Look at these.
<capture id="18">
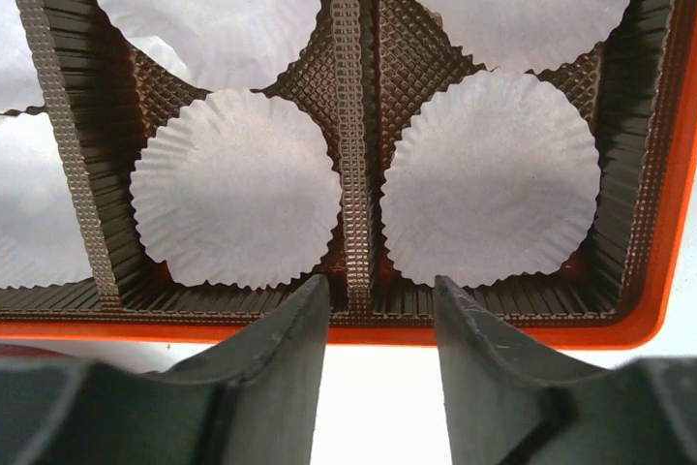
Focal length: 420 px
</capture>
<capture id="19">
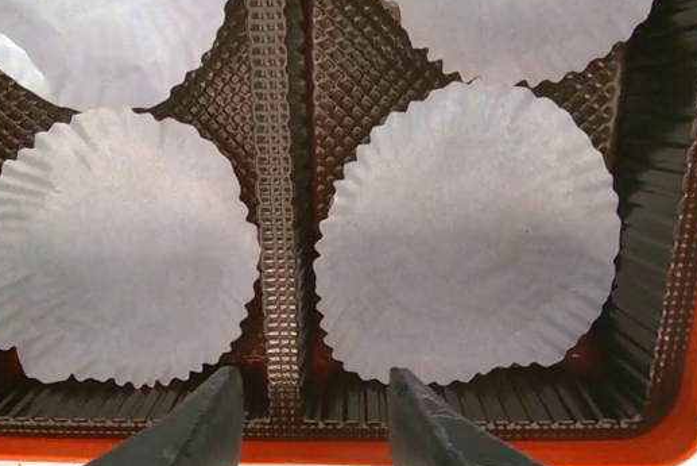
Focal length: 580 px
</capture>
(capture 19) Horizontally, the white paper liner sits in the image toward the right.
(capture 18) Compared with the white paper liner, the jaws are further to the left in the image.
